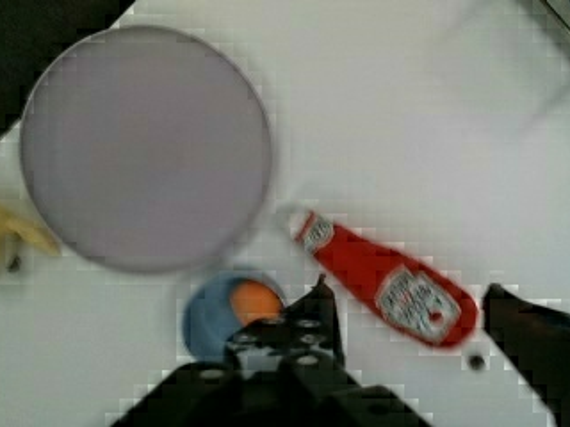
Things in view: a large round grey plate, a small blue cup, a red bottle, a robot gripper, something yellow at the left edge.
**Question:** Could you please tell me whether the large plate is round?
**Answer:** Yes, the large plate is round.

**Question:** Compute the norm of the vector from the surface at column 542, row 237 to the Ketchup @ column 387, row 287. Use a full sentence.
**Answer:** A string stretched from the surface at column 542, row 237 to the Ketchup @ column 387, row 287 would measure 18.4 centimeters.

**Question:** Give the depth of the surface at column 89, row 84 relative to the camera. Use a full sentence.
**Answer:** Along the camera's viewing axis, the surface at column 89, row 84 is 53.3 centimeters out.

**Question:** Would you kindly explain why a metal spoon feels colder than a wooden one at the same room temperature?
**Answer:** Metal conducts heat away from your hand faster than wood does.

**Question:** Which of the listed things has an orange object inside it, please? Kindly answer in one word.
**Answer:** Cup

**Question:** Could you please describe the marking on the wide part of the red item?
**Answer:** A pale label with dark lettering

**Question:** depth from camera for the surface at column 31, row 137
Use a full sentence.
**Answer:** In camera coordinates, the surface at column 31, row 137 has a depth of 53.2 centimeters.

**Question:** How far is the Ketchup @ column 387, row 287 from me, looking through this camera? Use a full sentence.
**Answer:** From where the picture was taken, the Ketchup @ column 387, row 287 is about 50.6 centimeters away.

